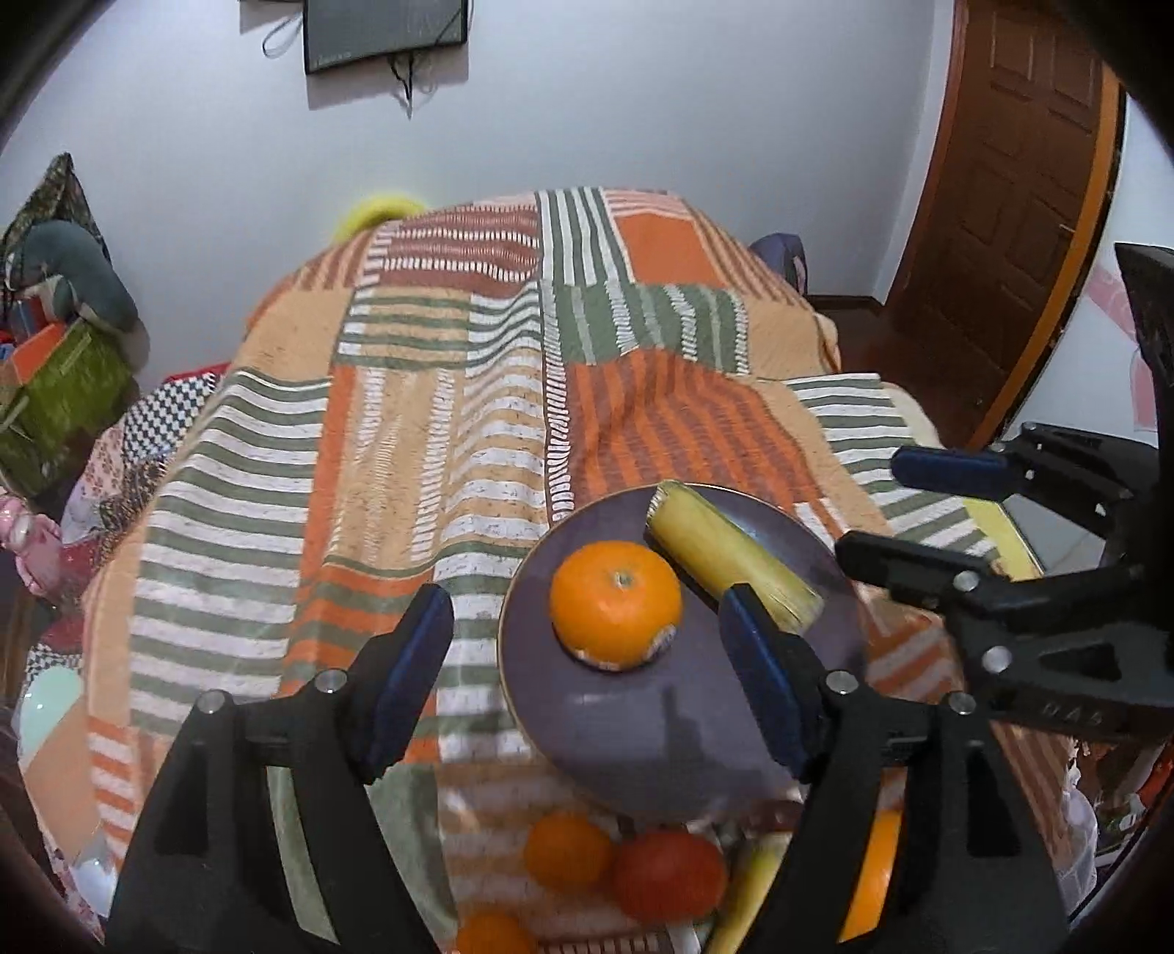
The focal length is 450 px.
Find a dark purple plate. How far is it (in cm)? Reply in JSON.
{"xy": [662, 740], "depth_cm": 18.6}
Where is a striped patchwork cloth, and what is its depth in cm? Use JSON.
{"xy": [462, 376], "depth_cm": 37.0}
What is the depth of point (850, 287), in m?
1.74
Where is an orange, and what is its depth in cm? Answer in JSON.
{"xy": [613, 594], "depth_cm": 19.6}
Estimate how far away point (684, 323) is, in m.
0.40
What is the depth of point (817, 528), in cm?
26.6
